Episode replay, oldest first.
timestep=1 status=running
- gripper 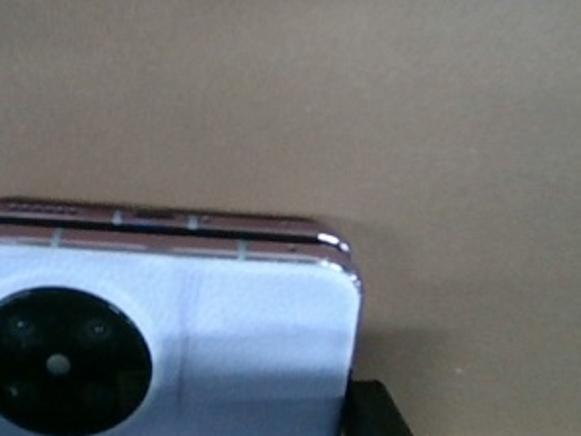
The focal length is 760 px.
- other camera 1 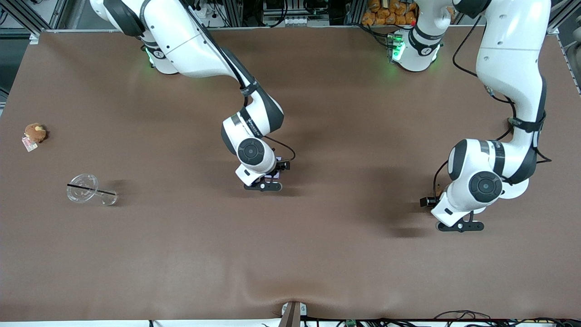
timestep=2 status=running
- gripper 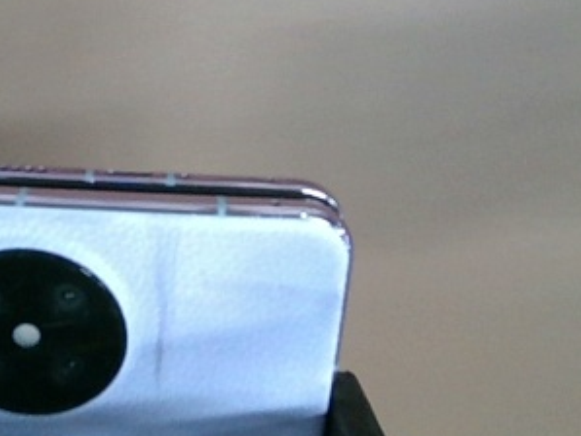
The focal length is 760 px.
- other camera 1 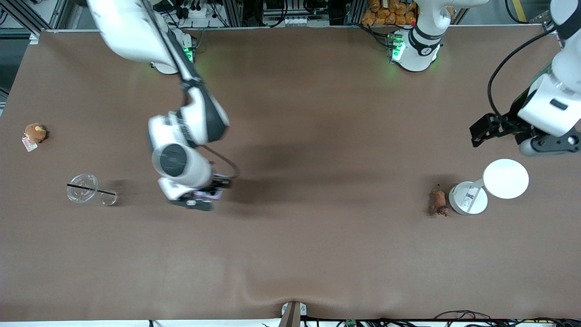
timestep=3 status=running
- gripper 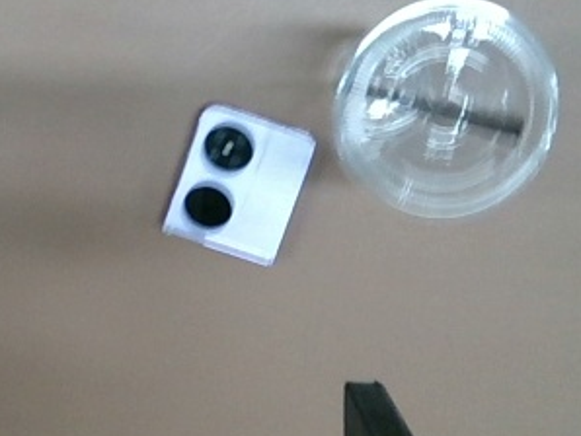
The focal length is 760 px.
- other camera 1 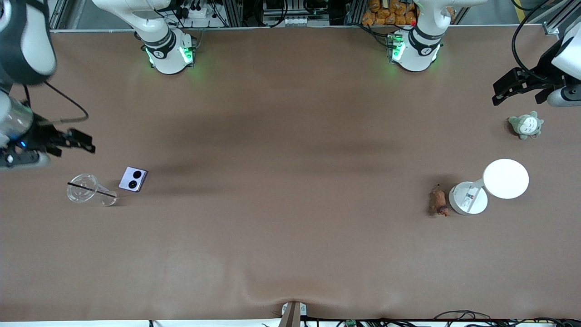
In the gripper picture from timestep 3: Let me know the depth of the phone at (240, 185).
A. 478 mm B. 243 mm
A.
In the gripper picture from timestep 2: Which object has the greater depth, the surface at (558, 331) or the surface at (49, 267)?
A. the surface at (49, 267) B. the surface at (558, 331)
B.
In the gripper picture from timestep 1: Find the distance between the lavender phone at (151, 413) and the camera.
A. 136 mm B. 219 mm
A.
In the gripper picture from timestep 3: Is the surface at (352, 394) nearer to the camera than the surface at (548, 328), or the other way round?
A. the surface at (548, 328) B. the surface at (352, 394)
B.
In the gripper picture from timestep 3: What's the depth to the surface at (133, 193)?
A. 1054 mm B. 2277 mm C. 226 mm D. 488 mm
D.
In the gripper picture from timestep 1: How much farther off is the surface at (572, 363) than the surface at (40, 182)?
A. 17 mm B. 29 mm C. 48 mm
B.
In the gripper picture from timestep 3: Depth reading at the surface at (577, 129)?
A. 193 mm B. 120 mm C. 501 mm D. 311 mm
C.
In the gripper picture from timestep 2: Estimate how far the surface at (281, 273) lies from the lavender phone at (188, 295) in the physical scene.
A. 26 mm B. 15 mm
B.
